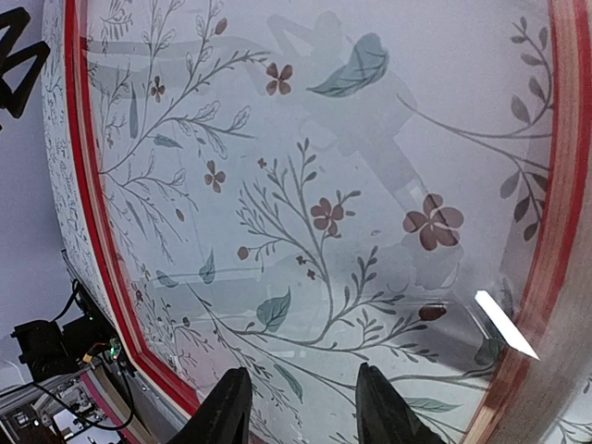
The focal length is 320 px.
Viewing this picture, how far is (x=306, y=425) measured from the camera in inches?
6.13

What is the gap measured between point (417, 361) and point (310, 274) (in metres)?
0.052

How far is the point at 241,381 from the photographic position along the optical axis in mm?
87

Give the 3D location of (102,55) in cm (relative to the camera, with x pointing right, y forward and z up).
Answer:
(-14.5, 18.1, 12.2)

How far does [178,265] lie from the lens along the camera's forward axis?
18.2 centimetres

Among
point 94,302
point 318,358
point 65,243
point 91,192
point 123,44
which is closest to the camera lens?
point 318,358

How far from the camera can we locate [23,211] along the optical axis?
42.9cm

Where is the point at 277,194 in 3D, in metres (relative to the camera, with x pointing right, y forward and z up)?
(-0.008, 0.116, 0.009)

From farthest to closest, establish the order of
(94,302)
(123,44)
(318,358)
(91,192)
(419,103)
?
(94,302), (91,192), (123,44), (318,358), (419,103)

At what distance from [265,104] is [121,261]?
22.4 cm

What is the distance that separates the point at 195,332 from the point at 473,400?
0.173 meters

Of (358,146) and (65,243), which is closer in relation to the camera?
(358,146)

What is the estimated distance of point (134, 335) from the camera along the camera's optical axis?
0.952ft

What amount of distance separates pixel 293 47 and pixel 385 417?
0.359ft

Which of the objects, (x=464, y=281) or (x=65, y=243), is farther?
(x=65, y=243)

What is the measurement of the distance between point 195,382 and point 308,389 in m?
0.145

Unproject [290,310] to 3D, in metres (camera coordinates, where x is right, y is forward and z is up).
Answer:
(-0.003, 0.131, -0.038)

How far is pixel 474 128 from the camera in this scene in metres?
0.069

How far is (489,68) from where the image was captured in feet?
0.201

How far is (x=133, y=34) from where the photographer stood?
14.8cm

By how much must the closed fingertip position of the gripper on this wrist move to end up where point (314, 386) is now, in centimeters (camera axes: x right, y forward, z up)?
(0.6, 4.5, -2.8)

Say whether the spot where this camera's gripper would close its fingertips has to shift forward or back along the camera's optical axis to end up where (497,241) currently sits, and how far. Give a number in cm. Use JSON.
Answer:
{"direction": "back", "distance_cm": 2.0}

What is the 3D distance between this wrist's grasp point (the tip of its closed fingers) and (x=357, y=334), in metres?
0.030

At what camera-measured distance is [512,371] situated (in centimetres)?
7.7

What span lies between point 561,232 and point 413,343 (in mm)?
61

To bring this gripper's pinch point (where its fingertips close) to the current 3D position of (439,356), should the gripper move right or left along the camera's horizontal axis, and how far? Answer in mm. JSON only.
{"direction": "right", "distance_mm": 47}

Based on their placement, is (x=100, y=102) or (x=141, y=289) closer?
(x=100, y=102)
